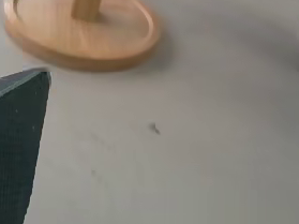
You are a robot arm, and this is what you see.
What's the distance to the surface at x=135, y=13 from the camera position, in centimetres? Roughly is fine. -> 35cm
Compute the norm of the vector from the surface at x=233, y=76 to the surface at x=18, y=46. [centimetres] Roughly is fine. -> 16cm
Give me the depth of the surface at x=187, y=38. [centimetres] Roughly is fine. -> 36cm
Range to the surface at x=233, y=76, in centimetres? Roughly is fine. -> 34cm
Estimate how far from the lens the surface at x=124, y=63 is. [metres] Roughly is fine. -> 0.30m
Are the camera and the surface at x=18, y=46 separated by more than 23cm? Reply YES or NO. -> YES
